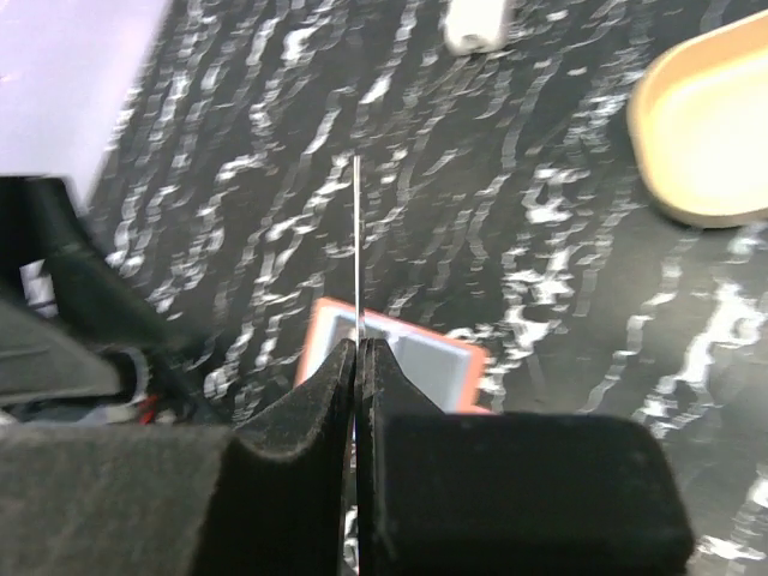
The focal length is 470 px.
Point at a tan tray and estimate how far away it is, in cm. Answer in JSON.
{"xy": [697, 114], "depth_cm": 28.6}
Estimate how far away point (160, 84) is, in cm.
59.8
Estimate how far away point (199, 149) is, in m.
0.540
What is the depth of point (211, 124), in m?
0.534
